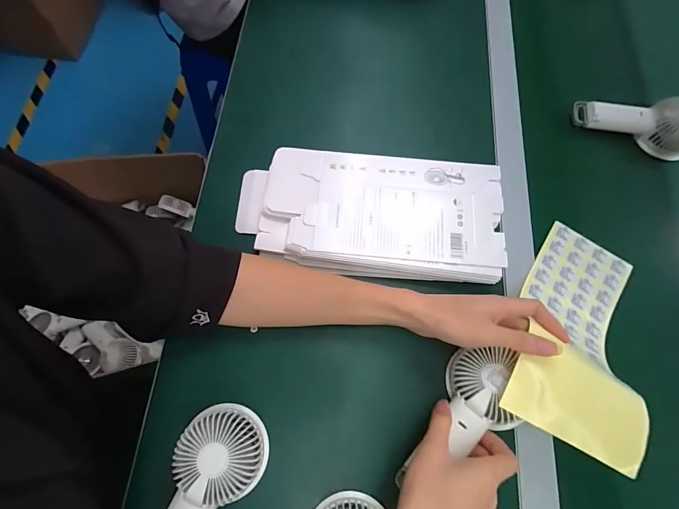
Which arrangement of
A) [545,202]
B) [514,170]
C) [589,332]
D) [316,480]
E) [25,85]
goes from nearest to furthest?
1. [316,480]
2. [589,332]
3. [545,202]
4. [514,170]
5. [25,85]

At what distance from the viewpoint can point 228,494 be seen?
33.7 centimetres

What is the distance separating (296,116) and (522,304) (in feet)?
1.752

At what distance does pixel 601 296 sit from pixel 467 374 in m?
0.221

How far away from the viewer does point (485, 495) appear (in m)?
0.294

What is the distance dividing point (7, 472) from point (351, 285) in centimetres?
27.8

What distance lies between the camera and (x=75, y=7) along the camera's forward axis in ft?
4.465

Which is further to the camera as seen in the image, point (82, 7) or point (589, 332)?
point (82, 7)

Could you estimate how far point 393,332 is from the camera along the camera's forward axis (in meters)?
0.396

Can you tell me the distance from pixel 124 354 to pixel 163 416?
0.546m

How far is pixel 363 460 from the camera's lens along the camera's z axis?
0.370m

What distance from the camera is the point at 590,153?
0.529 meters

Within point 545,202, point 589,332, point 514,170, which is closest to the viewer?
point 589,332

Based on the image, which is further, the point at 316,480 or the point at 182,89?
the point at 182,89

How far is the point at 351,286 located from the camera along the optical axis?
0.368 metres

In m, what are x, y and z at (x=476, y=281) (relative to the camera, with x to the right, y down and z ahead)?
(0.164, 0.033, 0.421)

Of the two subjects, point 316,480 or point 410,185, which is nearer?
point 316,480

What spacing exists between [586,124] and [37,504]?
0.703 meters

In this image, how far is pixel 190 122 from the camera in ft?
4.522

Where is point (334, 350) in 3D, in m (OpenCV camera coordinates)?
(-0.006, 0.112, 0.406)

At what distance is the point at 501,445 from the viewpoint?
0.340 meters

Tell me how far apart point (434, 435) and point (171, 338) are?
0.288m

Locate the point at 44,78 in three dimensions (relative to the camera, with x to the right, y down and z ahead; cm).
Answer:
(-114.9, -68.4, 136.5)
